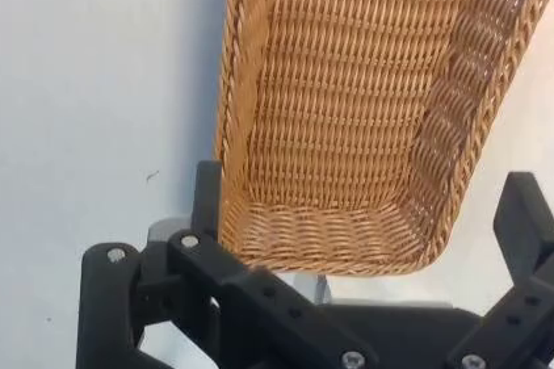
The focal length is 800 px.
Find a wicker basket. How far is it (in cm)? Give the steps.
Pixel: (361, 114)
Endpoints: (219, 123), (492, 123)
Size in pixels = 492 − 219 = 273 px
True size ≈ 18.7 cm
Distance from the camera = focal length × true size ÷ size in pixels = 800 × 18.7 ÷ 273 = 54.8 cm
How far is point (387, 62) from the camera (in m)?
0.570
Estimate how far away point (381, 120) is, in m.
0.604
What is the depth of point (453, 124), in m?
0.576
